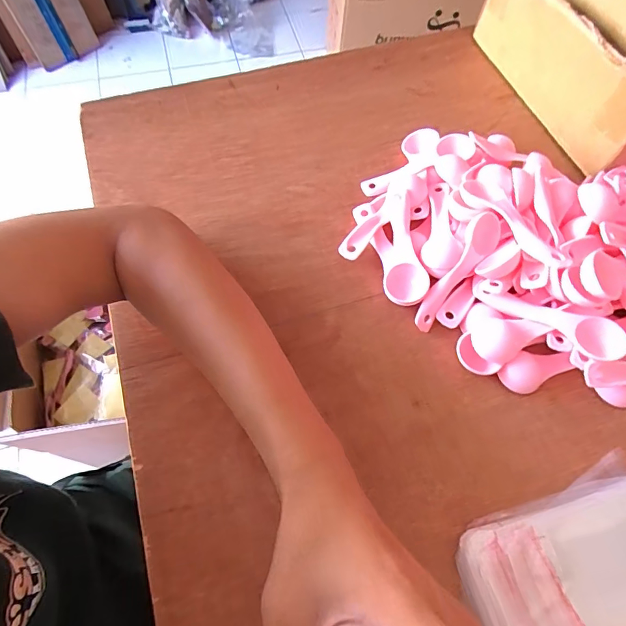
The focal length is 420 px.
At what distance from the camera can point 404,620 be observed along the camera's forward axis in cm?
17.4

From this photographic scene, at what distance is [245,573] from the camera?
0.917 ft

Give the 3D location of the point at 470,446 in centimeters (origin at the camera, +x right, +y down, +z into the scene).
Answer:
(12.1, 10.3, 32.1)

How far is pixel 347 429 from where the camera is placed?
1.074ft

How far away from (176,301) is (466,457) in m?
0.245

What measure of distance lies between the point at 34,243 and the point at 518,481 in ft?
1.256

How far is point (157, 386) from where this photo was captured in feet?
1.105

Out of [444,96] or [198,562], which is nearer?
[198,562]

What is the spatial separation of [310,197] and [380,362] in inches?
7.49

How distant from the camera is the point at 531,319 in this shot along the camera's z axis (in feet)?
1.137

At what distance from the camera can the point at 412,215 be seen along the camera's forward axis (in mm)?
409

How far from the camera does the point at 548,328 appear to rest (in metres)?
0.342

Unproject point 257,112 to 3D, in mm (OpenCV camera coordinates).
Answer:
(-66, -234, 496)

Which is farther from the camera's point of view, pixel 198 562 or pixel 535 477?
pixel 535 477

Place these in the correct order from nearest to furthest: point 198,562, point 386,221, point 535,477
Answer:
1. point 198,562
2. point 535,477
3. point 386,221

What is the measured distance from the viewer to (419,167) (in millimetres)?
432

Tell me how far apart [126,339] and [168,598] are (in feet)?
0.653

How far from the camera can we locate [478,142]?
432mm

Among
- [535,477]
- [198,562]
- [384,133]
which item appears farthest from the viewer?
[384,133]

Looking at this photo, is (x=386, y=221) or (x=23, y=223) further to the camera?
(x=386, y=221)

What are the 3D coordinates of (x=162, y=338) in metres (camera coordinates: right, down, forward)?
(-0.130, 0.022, 0.356)

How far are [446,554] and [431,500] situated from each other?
0.115 ft

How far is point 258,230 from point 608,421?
0.343 meters
